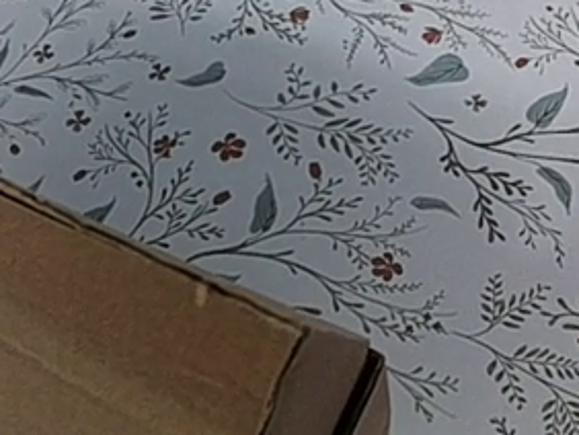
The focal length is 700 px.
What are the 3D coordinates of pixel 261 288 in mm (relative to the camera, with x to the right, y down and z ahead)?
(-13, 34, 334)

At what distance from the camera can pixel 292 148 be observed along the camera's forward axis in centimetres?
36.1

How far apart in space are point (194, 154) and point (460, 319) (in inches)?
6.35

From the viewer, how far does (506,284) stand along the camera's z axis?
1.044ft

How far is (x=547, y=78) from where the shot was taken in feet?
1.174

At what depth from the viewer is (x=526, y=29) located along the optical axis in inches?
14.64

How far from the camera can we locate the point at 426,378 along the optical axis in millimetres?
306

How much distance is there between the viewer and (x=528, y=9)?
1.239 ft

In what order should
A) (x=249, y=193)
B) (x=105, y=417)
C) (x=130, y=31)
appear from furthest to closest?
(x=130, y=31)
(x=249, y=193)
(x=105, y=417)

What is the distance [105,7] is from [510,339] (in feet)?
1.015

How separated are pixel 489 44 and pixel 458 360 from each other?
175mm

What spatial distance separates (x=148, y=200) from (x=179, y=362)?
0.236 m

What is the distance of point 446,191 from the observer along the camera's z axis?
0.340 metres

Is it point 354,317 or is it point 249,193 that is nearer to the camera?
point 354,317

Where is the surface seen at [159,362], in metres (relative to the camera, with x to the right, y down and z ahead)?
(-0.025, 0.028, 0.133)

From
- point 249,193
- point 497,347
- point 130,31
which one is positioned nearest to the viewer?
point 497,347

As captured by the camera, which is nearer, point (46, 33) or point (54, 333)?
point (54, 333)

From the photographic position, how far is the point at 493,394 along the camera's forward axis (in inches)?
11.77

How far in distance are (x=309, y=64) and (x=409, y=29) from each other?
6.1 centimetres

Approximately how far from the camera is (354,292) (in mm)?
327

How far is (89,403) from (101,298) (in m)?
0.022

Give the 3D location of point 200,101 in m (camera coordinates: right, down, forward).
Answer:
(-0.049, -0.064, 0.381)

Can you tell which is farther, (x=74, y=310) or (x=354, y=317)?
(x=354, y=317)
